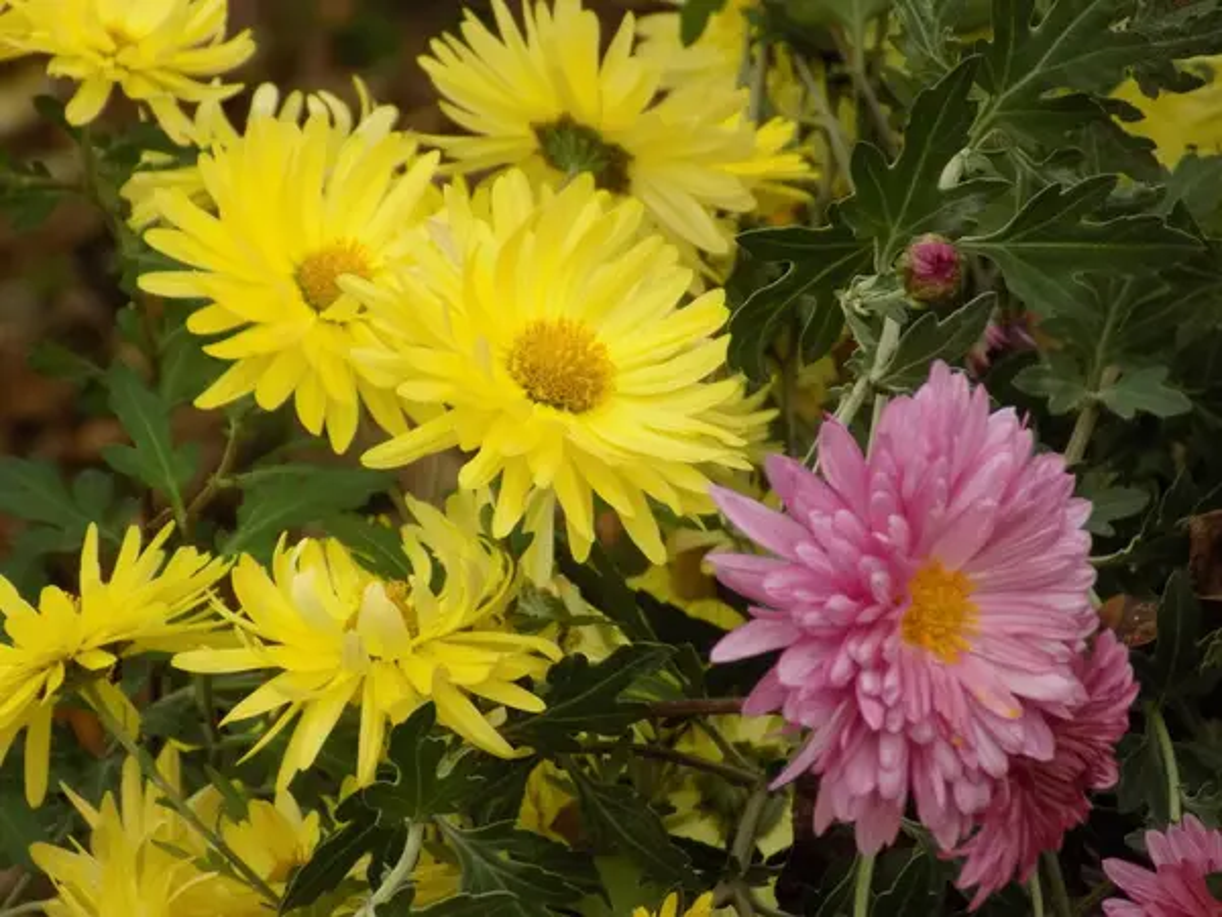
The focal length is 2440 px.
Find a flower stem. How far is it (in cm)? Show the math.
Position in the image: (174, 795)
Opposite edges: (82, 689), (275, 905)
Size in pixels = √((275 − 82)² + (905 − 689)²) = 290 px
Actual size ≈ 4.3 cm
Depth = focal length × actual size / size in pixels = 2440 × 4.3 / 290 = 36.2 cm
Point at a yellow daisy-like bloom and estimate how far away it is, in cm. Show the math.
Position in the image: (559, 363)
Opposite edges: (436, 233), (693, 510)
Size in pixels = √((693 − 436)² + (510 − 233)²) = 378 px
Actual size ≈ 5.8 cm
Depth = focal length × actual size / size in pixels = 2440 × 5.8 / 378 = 37.4 cm
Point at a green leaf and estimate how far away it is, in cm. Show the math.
Position in the image: (1076, 245)
Opposite edges: (960, 247), (1192, 237)
Size in pixels = √((1192 − 960)² + (247 − 237)²) = 232 px
Actual size ≈ 3.6 cm
Depth = focal length × actual size / size in pixels = 2440 × 3.6 / 232 = 37.9 cm
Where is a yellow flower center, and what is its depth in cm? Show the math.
Position in the image: (561, 365)
Opposite edges: (514, 341), (607, 392)
Size in pixels = √((607 − 514)² + (392 − 341)²) = 106 px
Actual size ≈ 1.7 cm
Depth = focal length × actual size / size in pixels = 2440 × 1.7 / 106 = 39.1 cm
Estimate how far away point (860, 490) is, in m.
0.332
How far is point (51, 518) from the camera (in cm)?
47.1
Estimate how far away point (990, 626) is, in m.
0.344
